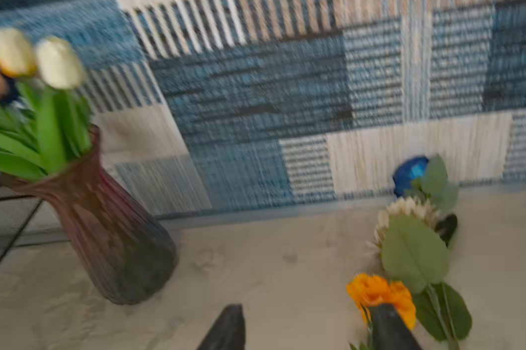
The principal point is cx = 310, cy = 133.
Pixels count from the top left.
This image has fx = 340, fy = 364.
Question: Using the camera's axis convention (x right, y down, z forward), give the vector in inches that goes from the gripper's fingertips to the cream sunflower.
Answer: (4.4, 1.1, 11.7)

Question: How is the orange bloom positioned relative to the gripper's fingertips? Answer with x, y, z in inches, where the camera axes are x right, y down, z forward.
Answer: (2.9, 3.9, 10.0)

